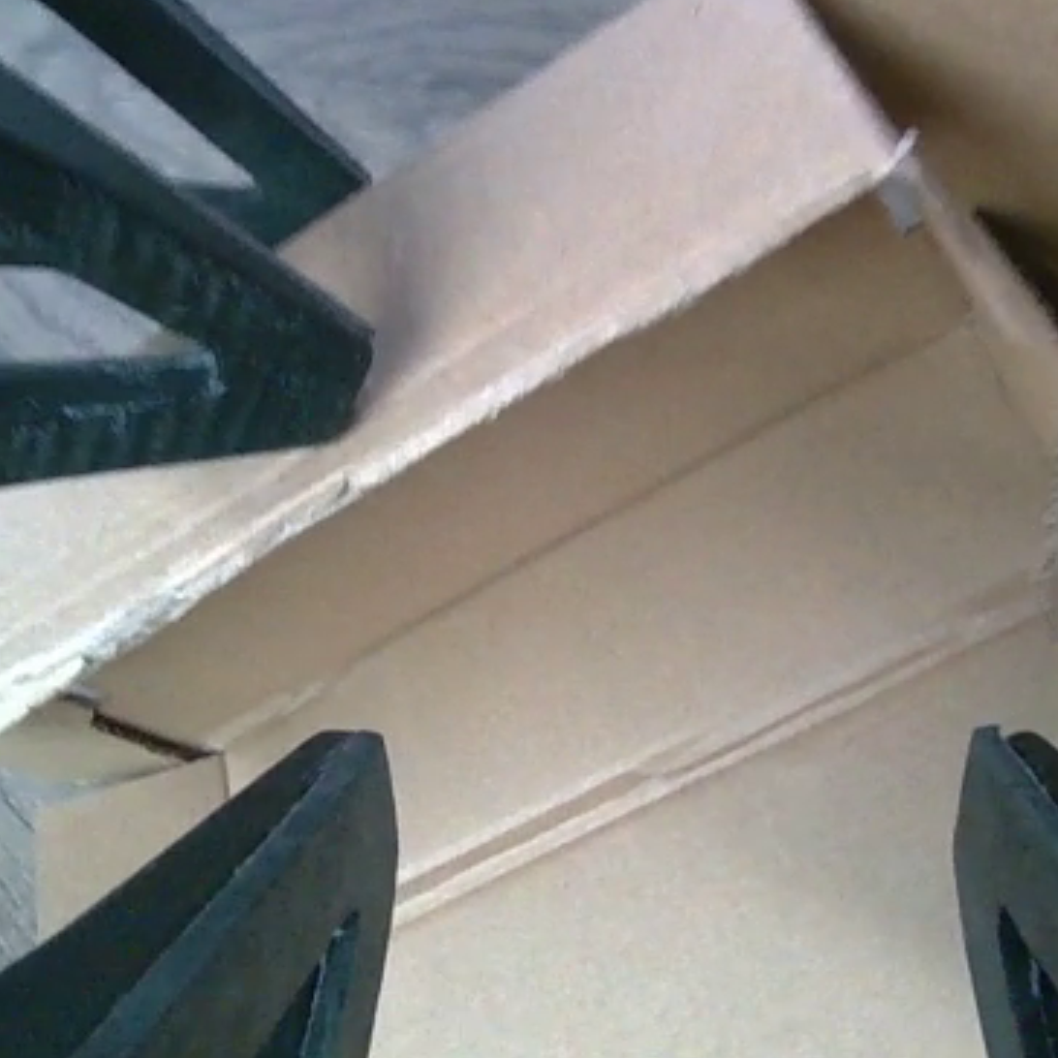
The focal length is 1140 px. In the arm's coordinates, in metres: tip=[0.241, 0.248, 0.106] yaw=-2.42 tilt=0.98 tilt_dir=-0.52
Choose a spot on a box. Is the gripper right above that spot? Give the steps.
Box: at (815, 431)
Spot straight below the gripper: (947, 873)
Gap right in the image: about -0.016 m
Gap up in the image: about 0.075 m
Image right, in the arm's axes = (cos(yaw), sin(yaw)) = (cos(-2.42), sin(-2.42)) = (-0.751, -0.661)
Image up, in the arm's axes = (-sin(yaw), cos(yaw)) = (0.661, -0.751)
Move = gap right * image right + gap up * image up = -0.016 * (-0.751, -0.661) + 0.075 * (0.661, -0.751) = (0.062, -0.046) m
New position = tip + move = (0.241, 0.248) + (0.062, -0.046) = (0.303, 0.202) m
Length of the move = sqrt(0.062^2 + (-0.046)^2) = 0.077 m
Lined up (within 0.02 m)? 0.077 >= 0.02, so no
